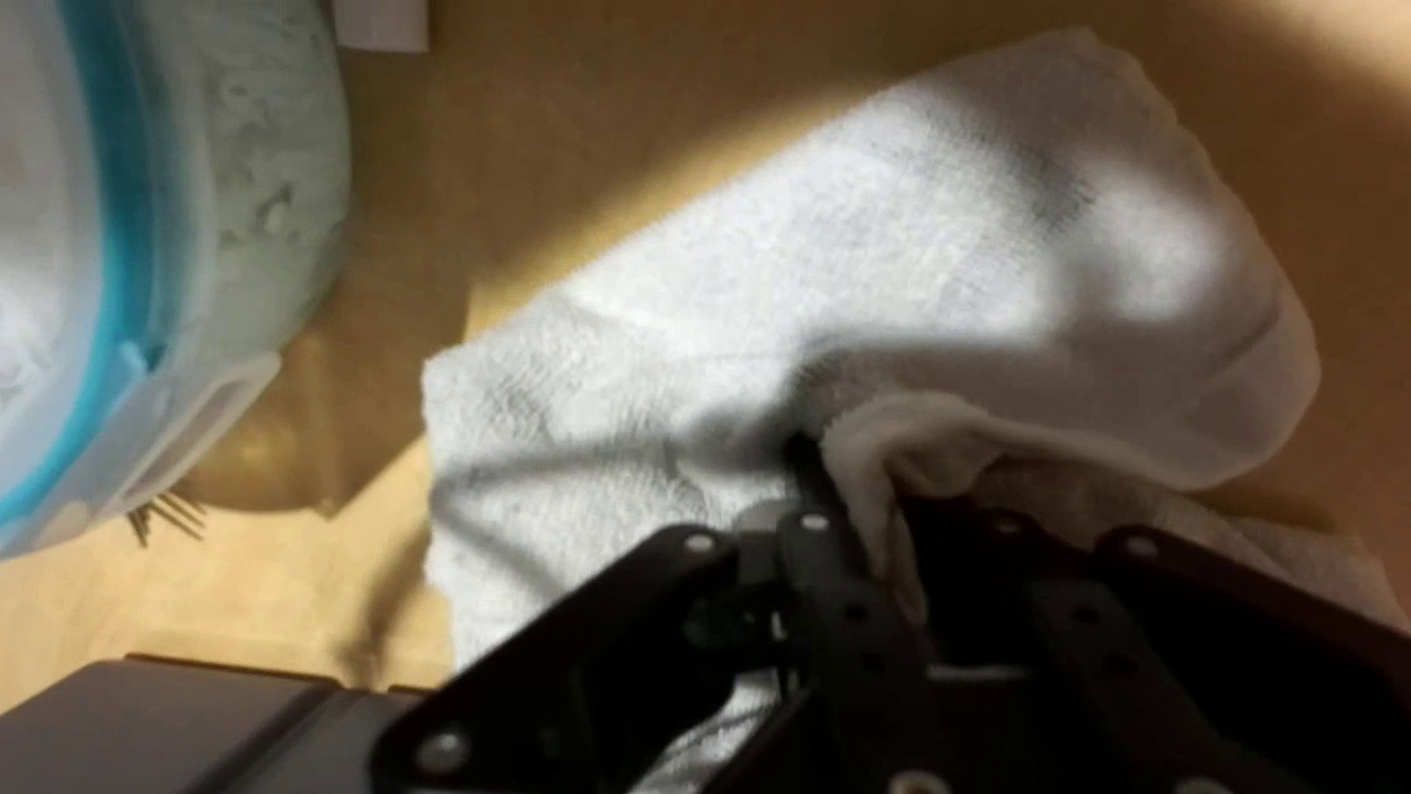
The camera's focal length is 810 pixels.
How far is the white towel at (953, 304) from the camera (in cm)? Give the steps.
Physical size ~ 17.4 cm
Edge pixels: (428, 436), (1256, 228)
Apparent size = sqrt((1256 - 428)**2 + (436 - 228)**2) = 854 px
Depth = focal length * physical size / apparent size = 810 * 17.4 / 854 = 16.5 cm
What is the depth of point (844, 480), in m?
0.15
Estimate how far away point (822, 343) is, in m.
0.17
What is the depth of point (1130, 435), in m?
0.16
